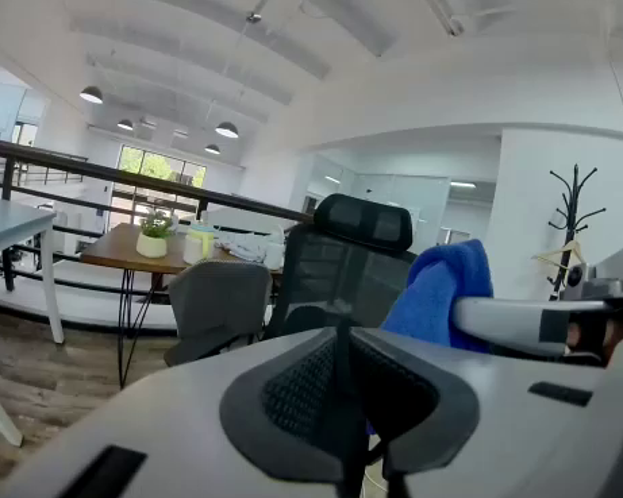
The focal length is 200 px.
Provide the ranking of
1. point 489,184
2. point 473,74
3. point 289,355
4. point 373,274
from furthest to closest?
point 489,184, point 473,74, point 373,274, point 289,355

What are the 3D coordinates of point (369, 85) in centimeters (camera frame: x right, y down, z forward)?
(73.6, -223.7, 219.9)

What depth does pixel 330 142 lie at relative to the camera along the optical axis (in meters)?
2.852

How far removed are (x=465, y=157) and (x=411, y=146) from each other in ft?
3.410

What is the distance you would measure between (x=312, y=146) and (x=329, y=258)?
3.114 meters

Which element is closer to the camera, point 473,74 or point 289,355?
point 289,355

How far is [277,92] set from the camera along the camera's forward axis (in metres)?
3.682

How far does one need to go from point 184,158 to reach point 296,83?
12.511ft

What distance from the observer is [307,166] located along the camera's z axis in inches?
160.56

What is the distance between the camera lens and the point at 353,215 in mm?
721

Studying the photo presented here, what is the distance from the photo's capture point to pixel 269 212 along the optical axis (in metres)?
1.518

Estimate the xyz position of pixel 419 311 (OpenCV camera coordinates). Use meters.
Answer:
(0.065, 0.040, 0.113)

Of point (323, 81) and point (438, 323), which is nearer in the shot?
point (438, 323)

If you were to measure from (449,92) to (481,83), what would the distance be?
1.077 ft

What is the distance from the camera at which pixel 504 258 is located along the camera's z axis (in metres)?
1.064

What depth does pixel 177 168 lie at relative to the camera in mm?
5081

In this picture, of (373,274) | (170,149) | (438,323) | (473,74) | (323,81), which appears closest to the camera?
(438,323)

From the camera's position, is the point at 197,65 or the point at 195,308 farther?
the point at 197,65

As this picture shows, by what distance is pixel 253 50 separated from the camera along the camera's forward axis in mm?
2494

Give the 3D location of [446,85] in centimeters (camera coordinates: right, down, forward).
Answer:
(127.9, -159.7, 135.0)

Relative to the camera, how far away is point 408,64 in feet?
5.524

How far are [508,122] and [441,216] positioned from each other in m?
2.397

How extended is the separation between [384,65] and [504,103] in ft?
5.829
